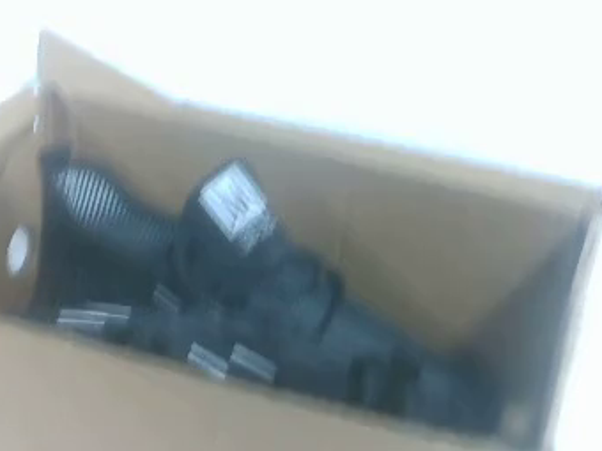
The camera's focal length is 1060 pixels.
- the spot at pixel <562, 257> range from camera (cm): 55
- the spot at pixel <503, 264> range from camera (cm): 57
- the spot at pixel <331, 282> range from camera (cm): 53
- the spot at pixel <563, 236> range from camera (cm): 55
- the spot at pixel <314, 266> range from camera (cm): 53
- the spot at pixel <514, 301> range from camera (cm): 58
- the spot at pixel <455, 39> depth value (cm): 77
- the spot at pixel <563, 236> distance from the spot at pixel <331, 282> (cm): 12
